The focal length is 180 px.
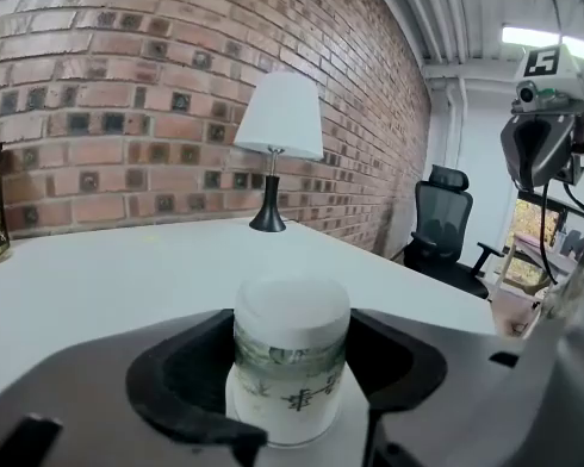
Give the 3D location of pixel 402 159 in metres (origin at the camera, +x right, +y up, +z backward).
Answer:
(1.014, 0.677, -1.433)

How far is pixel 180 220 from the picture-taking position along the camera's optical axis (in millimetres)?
407

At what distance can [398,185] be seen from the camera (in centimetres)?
153.5

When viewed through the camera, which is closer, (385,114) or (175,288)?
(175,288)

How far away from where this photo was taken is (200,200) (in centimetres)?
42.8

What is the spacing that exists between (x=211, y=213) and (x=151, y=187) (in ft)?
0.539

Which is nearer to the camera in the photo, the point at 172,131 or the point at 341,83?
the point at 172,131

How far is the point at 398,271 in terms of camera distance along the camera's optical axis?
1.039 ft

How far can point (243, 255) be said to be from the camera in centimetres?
30.2

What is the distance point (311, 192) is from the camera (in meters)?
0.710

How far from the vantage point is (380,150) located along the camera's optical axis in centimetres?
105.7

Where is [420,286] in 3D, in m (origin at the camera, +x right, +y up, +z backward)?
(0.218, -0.092, -0.266)

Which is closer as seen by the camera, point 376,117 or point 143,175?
point 143,175

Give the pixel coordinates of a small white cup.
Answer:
(290, 385)

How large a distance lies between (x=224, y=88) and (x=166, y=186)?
28.6cm

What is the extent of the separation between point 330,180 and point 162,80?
0.689 m

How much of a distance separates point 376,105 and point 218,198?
103.0 cm

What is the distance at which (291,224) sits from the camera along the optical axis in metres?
0.519
